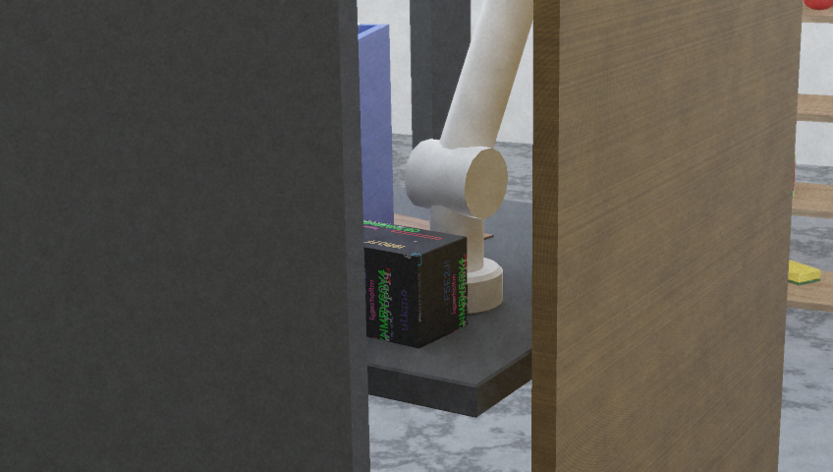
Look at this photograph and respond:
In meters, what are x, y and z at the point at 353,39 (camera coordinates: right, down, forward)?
(-0.038, -0.118, 0.848)

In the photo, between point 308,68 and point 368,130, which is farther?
point 368,130

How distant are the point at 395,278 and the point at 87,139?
11.49 inches

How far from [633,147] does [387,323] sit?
0.248 meters

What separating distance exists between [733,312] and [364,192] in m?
0.371

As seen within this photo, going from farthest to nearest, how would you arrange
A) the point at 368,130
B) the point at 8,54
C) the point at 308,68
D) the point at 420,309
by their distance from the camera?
the point at 368,130, the point at 420,309, the point at 8,54, the point at 308,68

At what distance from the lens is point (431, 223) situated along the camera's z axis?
4.035 ft

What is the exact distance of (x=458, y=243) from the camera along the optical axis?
1169 mm

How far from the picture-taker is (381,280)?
1.152 metres

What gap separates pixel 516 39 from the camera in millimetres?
1226

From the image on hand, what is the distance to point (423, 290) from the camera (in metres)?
1.137

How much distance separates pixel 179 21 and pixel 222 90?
5.3cm

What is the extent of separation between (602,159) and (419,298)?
198mm

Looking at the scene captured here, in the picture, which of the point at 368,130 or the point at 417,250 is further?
the point at 368,130

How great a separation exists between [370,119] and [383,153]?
6.5 cm

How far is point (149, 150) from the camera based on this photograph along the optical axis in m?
0.937

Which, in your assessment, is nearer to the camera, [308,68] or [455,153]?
[308,68]

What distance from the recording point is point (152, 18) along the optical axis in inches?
35.77

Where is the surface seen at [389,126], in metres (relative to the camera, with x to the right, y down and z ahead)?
(-0.028, -0.113, 1.446)

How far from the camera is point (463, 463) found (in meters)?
2.475

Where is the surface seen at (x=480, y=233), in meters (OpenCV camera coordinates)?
(0.056, -0.002, 1.229)

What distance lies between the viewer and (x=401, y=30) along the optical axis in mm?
5314

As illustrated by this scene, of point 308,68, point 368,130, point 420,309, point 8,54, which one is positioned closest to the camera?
point 308,68
